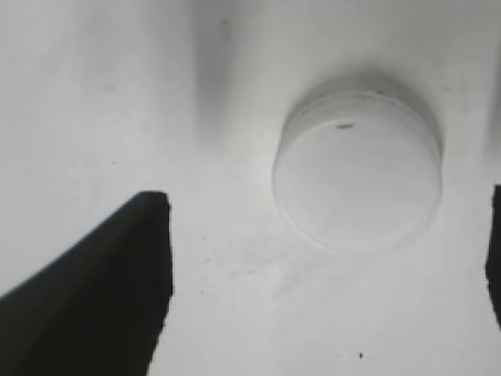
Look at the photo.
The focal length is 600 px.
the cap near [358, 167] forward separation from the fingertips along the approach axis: 18 millimetres
